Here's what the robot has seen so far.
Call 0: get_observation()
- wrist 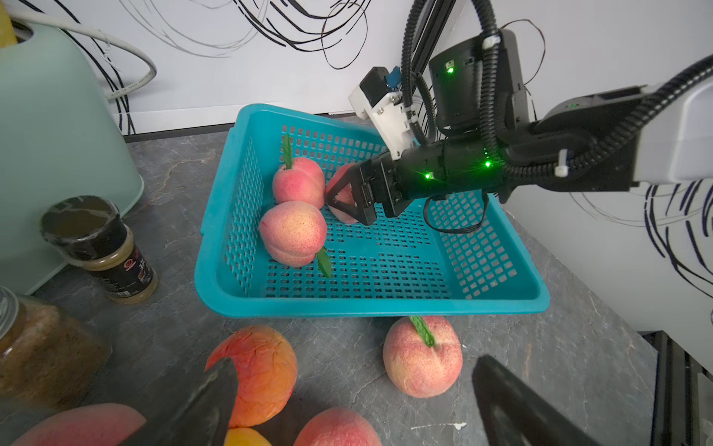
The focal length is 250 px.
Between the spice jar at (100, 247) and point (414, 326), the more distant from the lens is point (414, 326).
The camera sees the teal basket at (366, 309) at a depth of 20.1cm.
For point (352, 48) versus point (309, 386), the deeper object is point (352, 48).
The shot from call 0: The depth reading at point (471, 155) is 23.1cm.
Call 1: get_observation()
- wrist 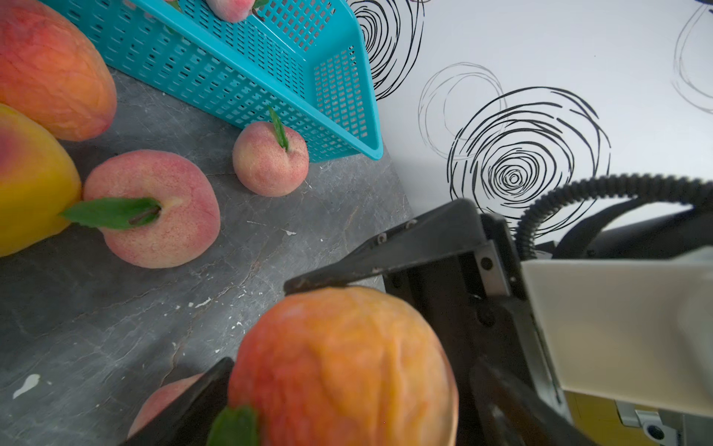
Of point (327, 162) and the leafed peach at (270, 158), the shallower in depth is the leafed peach at (270, 158).
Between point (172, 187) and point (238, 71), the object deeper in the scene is point (238, 71).
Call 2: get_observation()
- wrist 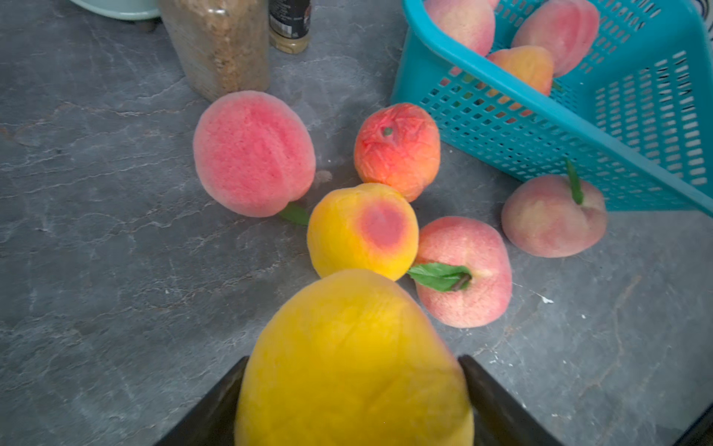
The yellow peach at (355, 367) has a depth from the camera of 6.7cm.
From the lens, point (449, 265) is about 17.3cm away.
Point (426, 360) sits 7.3cm from the camera.
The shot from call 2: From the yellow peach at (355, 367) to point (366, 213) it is 9.5cm.
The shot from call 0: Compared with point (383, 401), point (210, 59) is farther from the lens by 14.7cm.
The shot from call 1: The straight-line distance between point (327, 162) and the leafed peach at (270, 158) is 19.1cm.
